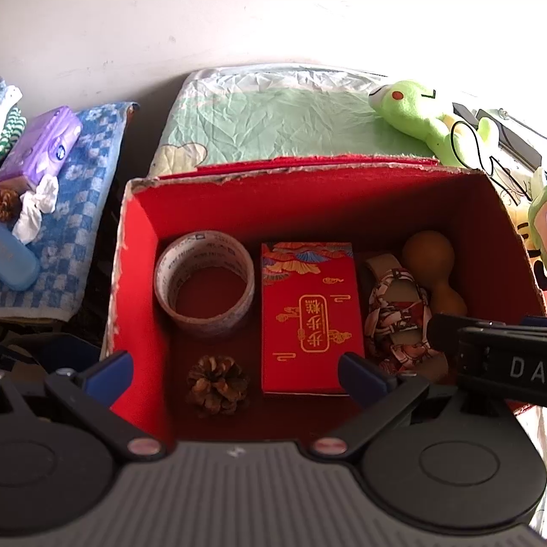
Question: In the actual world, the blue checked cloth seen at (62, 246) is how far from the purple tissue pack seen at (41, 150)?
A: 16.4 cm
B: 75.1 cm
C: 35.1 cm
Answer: A

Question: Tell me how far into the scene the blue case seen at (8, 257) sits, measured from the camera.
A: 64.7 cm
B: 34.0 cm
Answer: B

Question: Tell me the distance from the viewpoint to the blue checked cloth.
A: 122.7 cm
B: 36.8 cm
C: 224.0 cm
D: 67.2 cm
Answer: B

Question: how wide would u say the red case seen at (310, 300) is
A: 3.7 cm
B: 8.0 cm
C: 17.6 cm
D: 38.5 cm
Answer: B

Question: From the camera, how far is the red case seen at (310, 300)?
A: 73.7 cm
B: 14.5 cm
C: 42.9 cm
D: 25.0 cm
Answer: D

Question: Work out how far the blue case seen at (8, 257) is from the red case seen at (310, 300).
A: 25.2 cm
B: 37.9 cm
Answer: B

